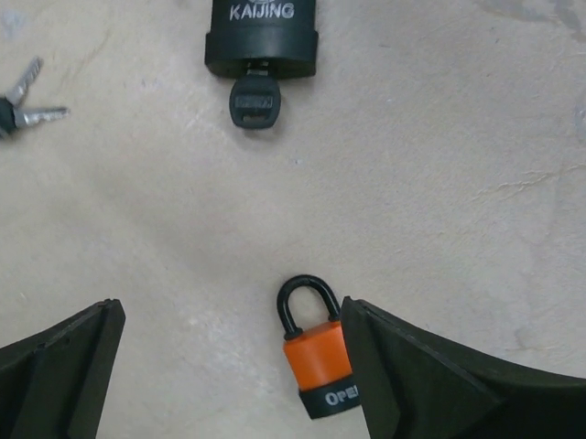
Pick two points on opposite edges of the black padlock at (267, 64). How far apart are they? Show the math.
Actual size ≈ 5.4 cm
Endpoints: (206, 64), (315, 64)
Size in pixels = 315 − 206 = 109 px
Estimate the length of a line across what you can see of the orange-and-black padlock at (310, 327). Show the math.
Actual size ≈ 7.3 cm
Endpoints: (298, 275), (331, 414)
Size in pixels = √((331 − 298)² + (414 − 275)²) = 143 px
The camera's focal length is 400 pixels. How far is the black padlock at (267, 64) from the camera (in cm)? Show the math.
Depth = focal length × actual size ÷ size in pixels = 400 × 5.4 ÷ 109 = 19.8 cm
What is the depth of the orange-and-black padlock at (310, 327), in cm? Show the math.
Depth = focal length × actual size ÷ size in pixels = 400 × 7.3 ÷ 143 = 20.4 cm
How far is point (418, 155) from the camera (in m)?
0.21
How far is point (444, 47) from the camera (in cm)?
20.8
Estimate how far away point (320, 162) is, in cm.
22.0
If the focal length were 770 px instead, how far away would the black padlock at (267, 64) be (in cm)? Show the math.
Depth = focal length × actual size ÷ size in pixels = 770 × 5.4 ÷ 109 = 38.1 cm
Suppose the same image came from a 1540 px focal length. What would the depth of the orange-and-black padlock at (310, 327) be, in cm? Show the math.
Depth = focal length × actual size ÷ size in pixels = 1540 × 7.3 ÷ 143 = 78.6 cm
